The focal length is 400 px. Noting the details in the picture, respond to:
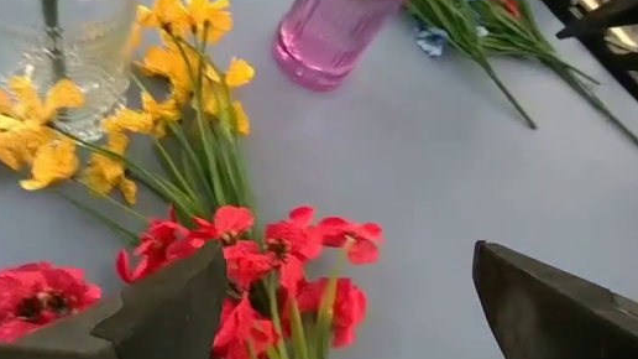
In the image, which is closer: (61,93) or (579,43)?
(61,93)

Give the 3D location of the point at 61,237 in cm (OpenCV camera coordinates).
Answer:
(-12.4, 2.8, 18.9)

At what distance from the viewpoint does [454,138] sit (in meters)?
0.356

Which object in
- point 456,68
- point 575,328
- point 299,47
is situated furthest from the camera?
point 456,68

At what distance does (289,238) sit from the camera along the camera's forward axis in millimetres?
211

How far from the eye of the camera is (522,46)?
1.525ft

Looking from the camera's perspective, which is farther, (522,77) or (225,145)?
(522,77)

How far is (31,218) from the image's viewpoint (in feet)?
0.611

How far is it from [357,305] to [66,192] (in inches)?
6.29

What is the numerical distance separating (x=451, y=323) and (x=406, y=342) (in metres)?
0.042

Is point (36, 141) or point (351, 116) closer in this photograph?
point (36, 141)

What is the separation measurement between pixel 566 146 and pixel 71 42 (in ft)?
1.525

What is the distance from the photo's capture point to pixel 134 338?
0.199ft

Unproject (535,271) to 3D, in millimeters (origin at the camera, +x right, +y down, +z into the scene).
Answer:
(46, 20, 84)

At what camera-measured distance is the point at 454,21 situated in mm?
390

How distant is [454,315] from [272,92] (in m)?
0.201

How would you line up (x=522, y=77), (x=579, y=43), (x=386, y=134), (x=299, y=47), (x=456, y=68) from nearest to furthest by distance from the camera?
(x=299, y=47), (x=386, y=134), (x=456, y=68), (x=522, y=77), (x=579, y=43)

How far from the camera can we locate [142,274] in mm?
170

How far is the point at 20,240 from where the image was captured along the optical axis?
0.182m

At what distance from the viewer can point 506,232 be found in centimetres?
33.5

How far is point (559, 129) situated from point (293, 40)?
13.08 inches

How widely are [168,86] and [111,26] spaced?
0.080m

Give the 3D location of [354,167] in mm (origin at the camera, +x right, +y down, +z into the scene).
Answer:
(25, -8, 290)
